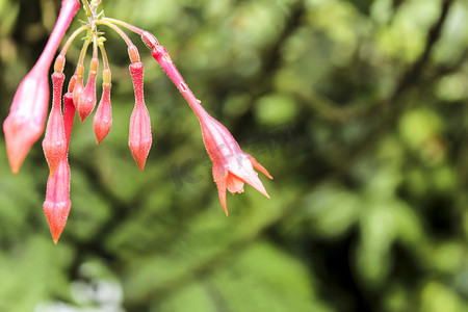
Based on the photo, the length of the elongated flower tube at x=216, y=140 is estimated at 2 in.
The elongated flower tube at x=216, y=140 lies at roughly 10 in from the camera.
